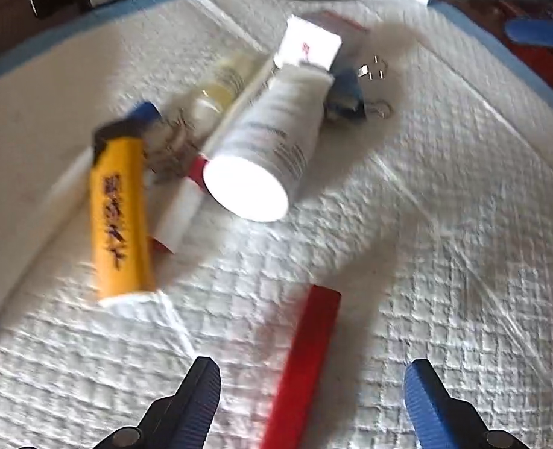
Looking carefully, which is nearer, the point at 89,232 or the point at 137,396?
the point at 137,396

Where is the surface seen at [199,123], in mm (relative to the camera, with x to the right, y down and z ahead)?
(-37, -50, 174)

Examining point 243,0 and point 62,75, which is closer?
point 62,75

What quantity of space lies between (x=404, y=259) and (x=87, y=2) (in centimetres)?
31.8

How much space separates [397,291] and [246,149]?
8.5 centimetres

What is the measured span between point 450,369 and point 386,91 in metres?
0.171

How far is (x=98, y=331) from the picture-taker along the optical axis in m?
0.132

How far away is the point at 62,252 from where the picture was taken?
14.9 centimetres

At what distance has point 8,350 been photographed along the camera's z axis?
0.123 m

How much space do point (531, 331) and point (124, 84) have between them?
26.4cm

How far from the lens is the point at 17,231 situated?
0.154 metres

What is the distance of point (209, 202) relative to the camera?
0.165 m

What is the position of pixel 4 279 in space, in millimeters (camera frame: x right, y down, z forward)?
(-129, 20, 140)

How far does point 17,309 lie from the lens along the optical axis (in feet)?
0.437

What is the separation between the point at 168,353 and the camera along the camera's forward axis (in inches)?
5.12

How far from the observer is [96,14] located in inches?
9.82

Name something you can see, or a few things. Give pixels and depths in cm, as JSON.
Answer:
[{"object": "red stick", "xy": [298, 396], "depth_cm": 11.3}]

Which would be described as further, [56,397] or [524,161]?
[524,161]
